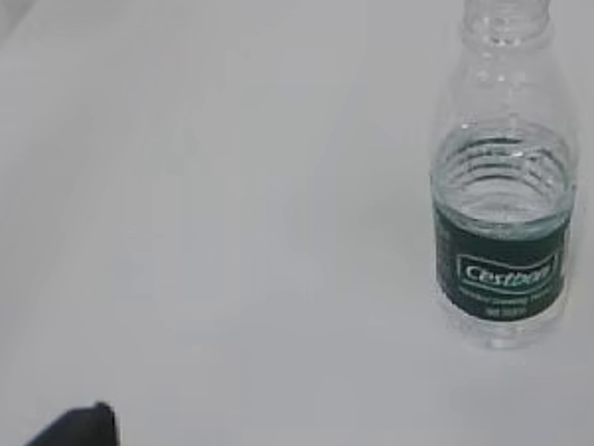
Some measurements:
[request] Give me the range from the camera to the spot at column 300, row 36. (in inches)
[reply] Approximately 24.0in.
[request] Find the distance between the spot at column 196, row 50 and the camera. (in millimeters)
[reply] I'd say 616mm.
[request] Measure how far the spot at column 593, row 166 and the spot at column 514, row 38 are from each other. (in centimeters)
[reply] I get 19.1cm.
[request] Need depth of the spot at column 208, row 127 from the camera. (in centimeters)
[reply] Close to 56.6cm.
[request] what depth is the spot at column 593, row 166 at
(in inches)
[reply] The camera is 19.7in from the spot at column 593, row 166.
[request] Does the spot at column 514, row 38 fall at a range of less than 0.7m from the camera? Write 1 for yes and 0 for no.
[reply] 1
